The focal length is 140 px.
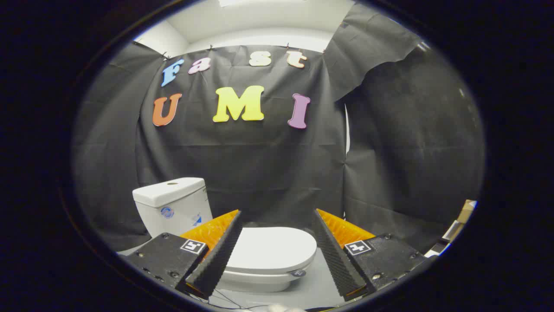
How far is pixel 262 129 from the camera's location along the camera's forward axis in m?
1.045

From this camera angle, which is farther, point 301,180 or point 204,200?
point 301,180

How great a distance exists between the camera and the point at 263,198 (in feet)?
3.586

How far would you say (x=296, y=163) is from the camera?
1.118m

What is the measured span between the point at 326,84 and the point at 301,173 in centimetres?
94.1

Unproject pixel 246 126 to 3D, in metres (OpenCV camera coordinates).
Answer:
(-0.266, -0.272, 1.016)

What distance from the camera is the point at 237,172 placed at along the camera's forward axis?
1.041 metres

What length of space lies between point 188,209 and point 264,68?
1313 mm

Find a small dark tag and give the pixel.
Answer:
[298,273]

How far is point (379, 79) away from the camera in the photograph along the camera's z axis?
0.499 m

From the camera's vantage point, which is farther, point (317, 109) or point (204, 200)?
point (317, 109)

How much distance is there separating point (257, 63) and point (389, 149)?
1.313 metres

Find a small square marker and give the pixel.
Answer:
(193, 246)

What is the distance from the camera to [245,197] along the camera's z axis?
1066 millimetres

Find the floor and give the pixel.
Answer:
[316, 286]

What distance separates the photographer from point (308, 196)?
3.718 ft

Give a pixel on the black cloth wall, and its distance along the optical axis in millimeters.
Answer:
(268,169), 1083 millimeters

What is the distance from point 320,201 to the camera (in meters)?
1.103

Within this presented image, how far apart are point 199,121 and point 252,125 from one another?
453mm

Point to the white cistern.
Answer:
(171,206)

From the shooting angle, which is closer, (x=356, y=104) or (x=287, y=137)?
(x=356, y=104)

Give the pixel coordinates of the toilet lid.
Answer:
(277,249)

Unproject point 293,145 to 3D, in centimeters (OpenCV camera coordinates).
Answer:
(10.0, -11.4, 110.3)
